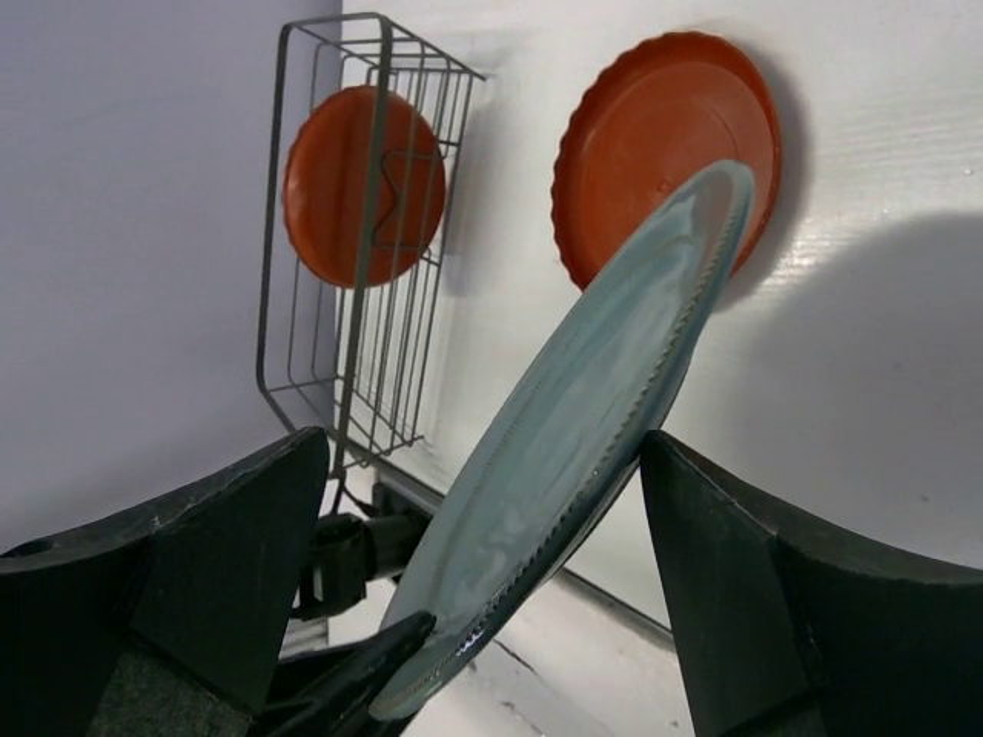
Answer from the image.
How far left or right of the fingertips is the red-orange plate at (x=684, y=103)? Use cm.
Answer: 11.4 cm to the right
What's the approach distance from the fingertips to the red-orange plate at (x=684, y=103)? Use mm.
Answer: 279 mm
